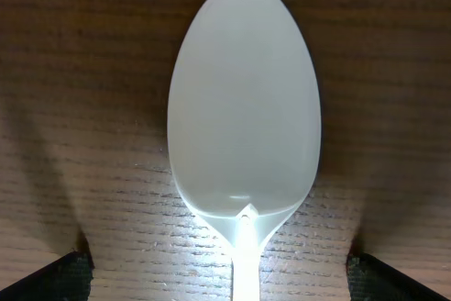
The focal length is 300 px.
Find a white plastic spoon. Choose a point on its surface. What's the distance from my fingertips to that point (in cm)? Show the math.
Where the fingertips would meet: at (212, 269), depth ≈ 9.5 cm
White plastic spoon: at (245, 123), depth ≈ 7.0 cm
Ahead = object depth − fingertip depth = 7.0 − 9.5 = -2.5 cm
Right of the fingertips ≈ 0.8 cm
Down from the fingertips ≈ -4.3 cm
Total distance = √(ahead² + right² + down²) = √((-2.5)² + 0.8² + (-4.3)²) = 5.0 cm
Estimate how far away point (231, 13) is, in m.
0.063
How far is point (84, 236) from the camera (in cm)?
9.2
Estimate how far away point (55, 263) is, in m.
0.082
